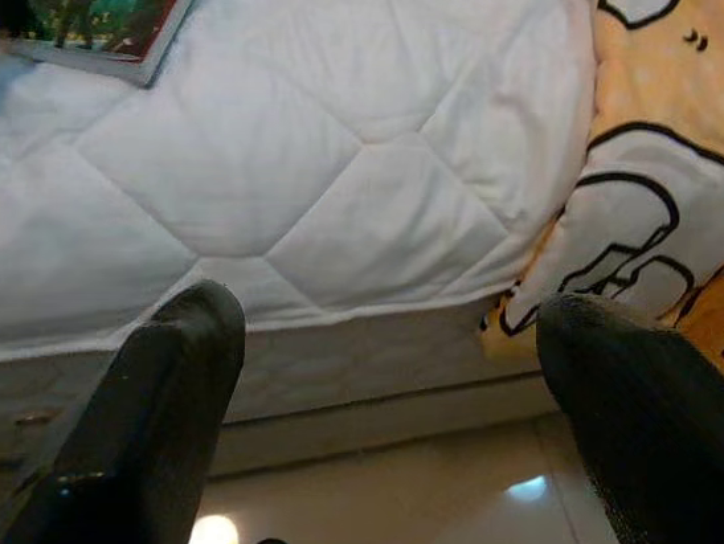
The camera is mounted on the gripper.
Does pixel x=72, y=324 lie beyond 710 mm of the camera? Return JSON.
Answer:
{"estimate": false}
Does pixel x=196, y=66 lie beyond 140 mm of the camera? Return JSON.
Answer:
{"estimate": true}
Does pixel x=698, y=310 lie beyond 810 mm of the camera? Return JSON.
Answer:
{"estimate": false}
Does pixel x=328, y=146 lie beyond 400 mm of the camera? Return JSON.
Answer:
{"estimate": false}
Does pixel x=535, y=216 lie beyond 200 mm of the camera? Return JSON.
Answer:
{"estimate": true}
